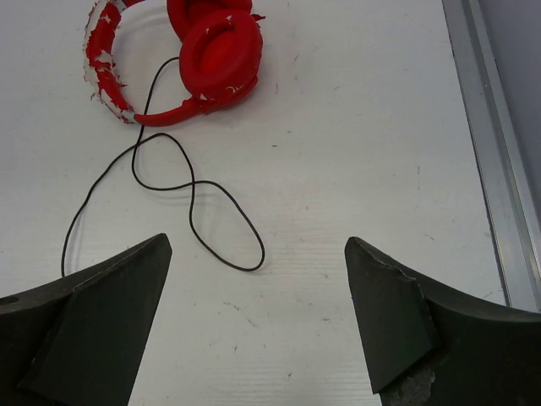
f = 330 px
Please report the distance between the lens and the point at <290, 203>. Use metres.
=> 0.318
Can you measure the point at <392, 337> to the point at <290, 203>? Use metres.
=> 0.226
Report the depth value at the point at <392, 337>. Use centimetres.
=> 9.7
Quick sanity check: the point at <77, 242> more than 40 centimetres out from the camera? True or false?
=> false
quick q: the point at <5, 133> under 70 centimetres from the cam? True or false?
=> true
